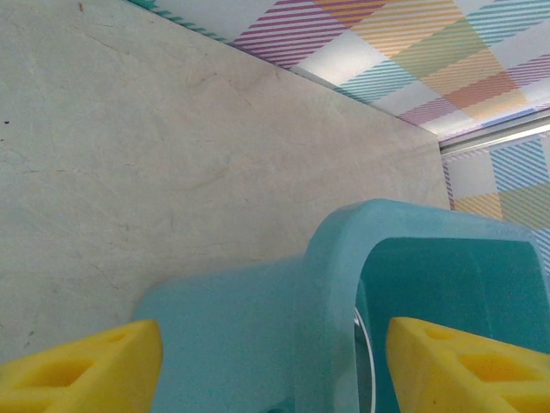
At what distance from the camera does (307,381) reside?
0.09 metres

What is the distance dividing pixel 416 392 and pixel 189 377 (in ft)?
0.41

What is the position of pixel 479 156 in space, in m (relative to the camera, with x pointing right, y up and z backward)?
(0.443, 0.109, -0.740)

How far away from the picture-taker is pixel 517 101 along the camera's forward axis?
23.53 inches

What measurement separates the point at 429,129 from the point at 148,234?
62.6 centimetres

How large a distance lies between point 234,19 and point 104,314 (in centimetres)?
28.1

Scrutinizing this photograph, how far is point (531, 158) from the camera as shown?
67.5 cm

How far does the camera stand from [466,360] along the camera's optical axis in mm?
69

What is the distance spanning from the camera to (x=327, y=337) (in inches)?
3.52

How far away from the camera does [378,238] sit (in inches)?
4.49

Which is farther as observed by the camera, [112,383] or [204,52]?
[204,52]

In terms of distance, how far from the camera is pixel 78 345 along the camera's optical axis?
7.4cm

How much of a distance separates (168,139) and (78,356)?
22.5cm

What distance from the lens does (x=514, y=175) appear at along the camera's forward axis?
69.4cm

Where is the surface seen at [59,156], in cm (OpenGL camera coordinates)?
(-13.8, 3.2, -21.5)

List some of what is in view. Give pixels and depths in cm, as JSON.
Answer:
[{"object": "bin wall", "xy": [332, 286], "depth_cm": 9.4}]

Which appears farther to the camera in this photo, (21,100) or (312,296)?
(21,100)

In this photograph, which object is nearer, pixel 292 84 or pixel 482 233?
pixel 482 233
